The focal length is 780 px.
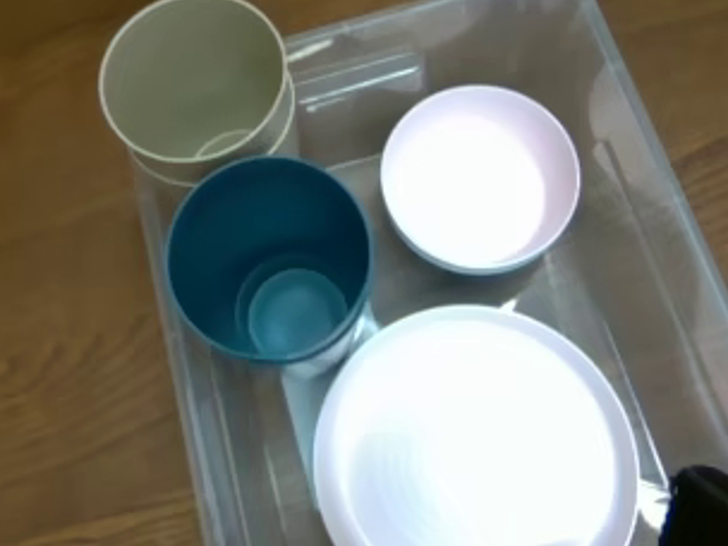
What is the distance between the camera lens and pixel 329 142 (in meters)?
0.528

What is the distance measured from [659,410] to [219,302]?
28.6 cm

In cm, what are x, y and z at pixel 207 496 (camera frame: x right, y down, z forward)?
(-7.8, 11.0, 38.4)

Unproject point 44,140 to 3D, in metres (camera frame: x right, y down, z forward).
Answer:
(-0.250, -0.104, 0.581)

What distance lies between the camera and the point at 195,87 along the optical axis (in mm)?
416

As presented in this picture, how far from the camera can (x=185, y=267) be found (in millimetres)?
365

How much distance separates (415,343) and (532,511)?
4.65 inches

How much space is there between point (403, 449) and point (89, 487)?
21.1cm

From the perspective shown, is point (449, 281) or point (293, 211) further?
point (449, 281)

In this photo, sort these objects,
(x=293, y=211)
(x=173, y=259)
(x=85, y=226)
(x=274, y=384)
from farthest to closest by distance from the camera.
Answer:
(x=85, y=226) > (x=274, y=384) > (x=293, y=211) > (x=173, y=259)

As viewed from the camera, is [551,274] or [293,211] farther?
[551,274]

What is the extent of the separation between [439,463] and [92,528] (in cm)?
23.0

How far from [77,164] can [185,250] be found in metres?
0.263

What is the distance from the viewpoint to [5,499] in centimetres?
51.4

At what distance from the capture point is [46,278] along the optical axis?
553 mm

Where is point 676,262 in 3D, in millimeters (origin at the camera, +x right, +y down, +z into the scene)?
(165, -7, 431)

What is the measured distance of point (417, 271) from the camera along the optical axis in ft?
1.775

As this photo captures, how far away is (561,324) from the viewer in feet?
1.738

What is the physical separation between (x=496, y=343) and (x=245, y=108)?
0.211 metres

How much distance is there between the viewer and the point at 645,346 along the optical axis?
0.507 m

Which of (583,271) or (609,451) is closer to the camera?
(609,451)

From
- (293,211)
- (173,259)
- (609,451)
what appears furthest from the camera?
(609,451)

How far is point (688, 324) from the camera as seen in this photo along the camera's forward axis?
1.446ft
